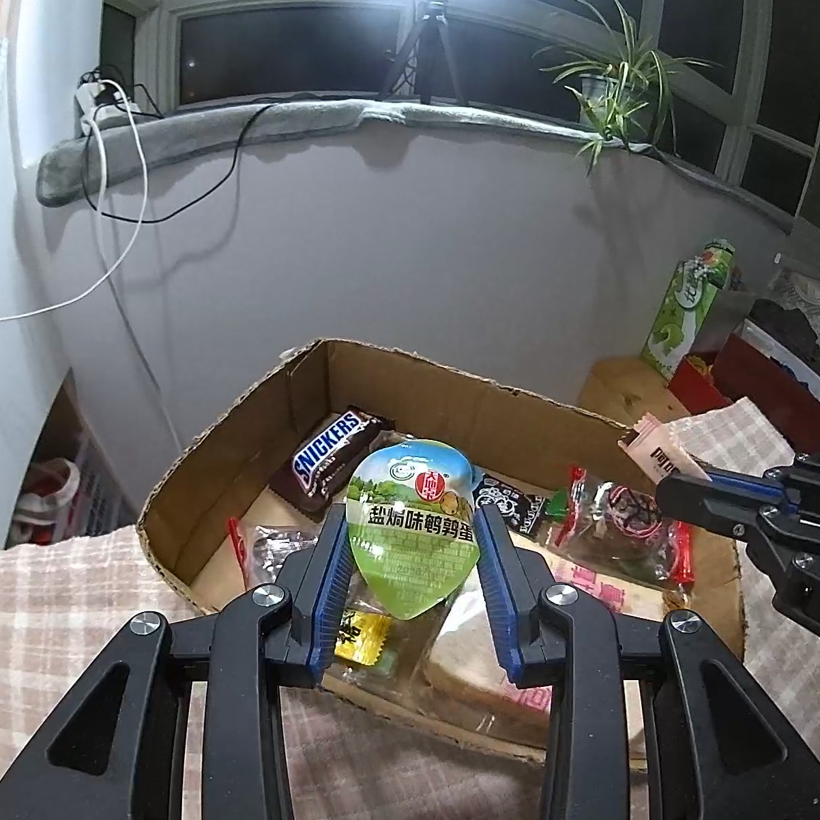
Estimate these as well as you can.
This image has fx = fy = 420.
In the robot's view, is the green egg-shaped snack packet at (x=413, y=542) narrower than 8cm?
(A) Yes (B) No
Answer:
(A)
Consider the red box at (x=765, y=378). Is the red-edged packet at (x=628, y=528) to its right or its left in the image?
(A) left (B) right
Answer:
(A)
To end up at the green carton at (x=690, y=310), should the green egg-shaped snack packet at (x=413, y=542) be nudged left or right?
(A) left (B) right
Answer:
(B)
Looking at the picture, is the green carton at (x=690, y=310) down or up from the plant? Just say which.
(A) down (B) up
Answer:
(A)
